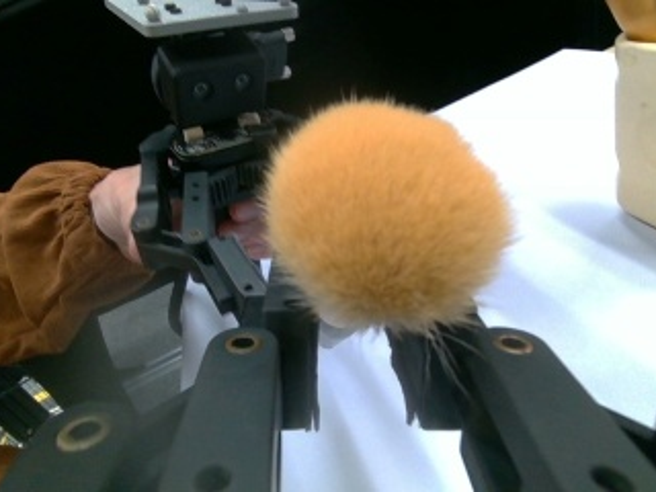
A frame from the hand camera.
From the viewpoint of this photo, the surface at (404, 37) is 82.7 cm away.
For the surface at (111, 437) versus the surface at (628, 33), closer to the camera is the surface at (111, 437).
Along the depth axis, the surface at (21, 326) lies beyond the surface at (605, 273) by 6.7 cm.
